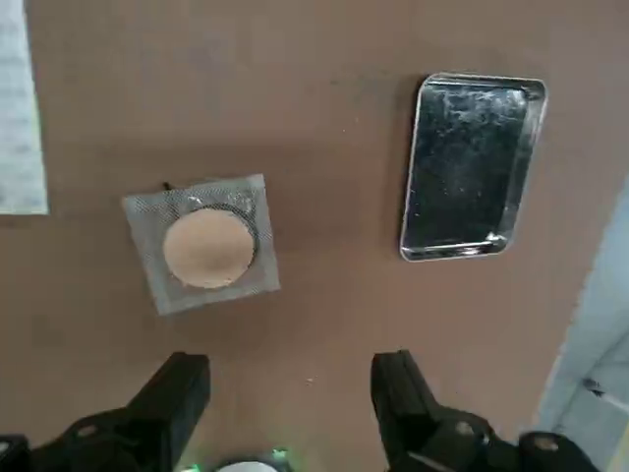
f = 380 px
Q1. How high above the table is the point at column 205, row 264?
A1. Approx. 128mm

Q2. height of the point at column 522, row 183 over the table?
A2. Approx. 16mm

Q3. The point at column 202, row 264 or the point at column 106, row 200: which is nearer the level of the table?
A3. The point at column 106, row 200

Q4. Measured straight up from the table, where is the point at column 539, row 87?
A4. Approx. 18mm

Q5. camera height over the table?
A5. Approx. 478mm

